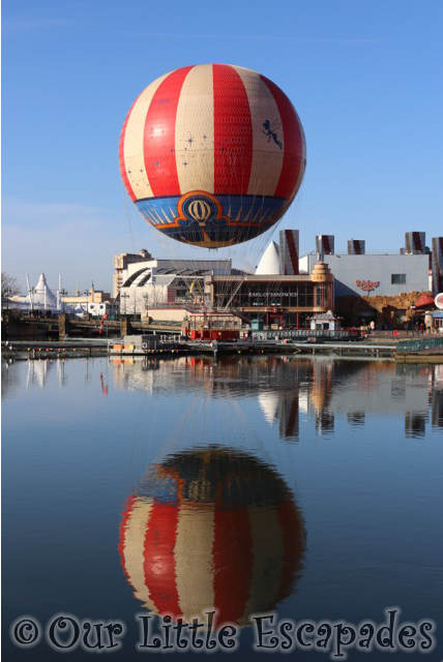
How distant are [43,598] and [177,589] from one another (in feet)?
9.73

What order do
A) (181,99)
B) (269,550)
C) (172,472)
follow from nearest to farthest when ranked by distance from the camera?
(269,550)
(172,472)
(181,99)

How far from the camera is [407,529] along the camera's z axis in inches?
865

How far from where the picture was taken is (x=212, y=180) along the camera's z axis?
75.6 metres

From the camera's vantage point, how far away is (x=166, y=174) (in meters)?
76.3

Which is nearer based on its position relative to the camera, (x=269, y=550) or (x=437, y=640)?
(x=437, y=640)

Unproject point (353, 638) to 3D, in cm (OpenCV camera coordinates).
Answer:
(258, 602, 1590)

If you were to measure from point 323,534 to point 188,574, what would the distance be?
420cm

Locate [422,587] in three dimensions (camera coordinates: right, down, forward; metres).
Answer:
(4.43, 5.64, 17.91)

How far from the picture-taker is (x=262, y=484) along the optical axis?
2758 cm

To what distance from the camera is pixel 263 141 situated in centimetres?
7525

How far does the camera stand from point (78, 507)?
24172 millimetres

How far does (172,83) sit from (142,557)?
6232 cm

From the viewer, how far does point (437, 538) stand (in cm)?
2119

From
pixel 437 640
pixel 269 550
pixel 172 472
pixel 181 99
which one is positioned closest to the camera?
pixel 437 640

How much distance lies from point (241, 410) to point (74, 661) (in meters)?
30.4

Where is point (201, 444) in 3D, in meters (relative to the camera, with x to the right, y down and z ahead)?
(-0.88, 4.94, 35.47)

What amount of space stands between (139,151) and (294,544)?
6180 centimetres

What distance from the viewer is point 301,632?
16.2 m

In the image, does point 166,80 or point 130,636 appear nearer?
point 130,636

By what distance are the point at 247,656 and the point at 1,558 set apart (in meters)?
7.35

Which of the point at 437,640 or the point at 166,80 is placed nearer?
the point at 437,640

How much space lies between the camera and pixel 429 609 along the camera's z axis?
1684 centimetres
